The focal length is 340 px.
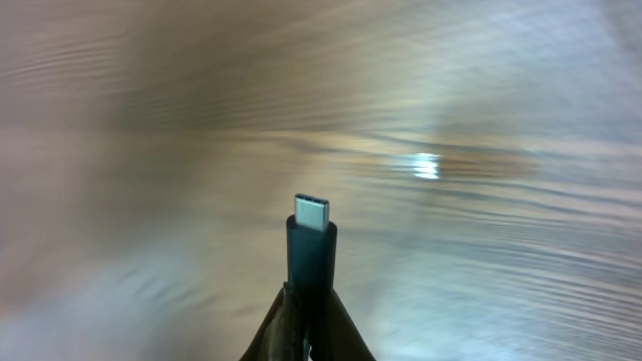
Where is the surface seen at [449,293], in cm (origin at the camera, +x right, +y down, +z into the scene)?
(9.1, 8.0, 24.1)

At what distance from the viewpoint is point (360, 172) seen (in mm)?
253

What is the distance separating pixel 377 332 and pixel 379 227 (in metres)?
0.09

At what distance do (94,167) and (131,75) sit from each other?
0.12 metres

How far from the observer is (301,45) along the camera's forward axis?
0.837 feet

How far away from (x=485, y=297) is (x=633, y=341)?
3.10 inches

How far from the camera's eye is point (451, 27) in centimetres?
21.2

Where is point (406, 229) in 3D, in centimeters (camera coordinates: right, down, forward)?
(6.1, 3.5, 24.6)

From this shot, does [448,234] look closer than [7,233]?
Yes

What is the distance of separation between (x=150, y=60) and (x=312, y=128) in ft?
0.59

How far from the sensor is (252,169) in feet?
0.96

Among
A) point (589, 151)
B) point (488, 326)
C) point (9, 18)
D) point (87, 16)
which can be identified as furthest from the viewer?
point (9, 18)

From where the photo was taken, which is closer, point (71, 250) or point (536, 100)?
point (536, 100)

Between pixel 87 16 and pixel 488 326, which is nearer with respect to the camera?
pixel 488 326

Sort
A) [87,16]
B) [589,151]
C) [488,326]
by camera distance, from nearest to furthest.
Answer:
[589,151], [488,326], [87,16]

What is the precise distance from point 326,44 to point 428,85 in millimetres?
79

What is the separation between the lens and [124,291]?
1.314 ft

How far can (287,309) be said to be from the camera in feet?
0.25

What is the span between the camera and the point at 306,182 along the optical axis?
27.3 centimetres

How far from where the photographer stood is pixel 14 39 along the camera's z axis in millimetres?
407

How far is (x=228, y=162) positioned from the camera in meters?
0.30

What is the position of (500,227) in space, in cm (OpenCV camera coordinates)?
(11.6, 3.0, 21.9)

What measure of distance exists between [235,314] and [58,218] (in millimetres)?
289
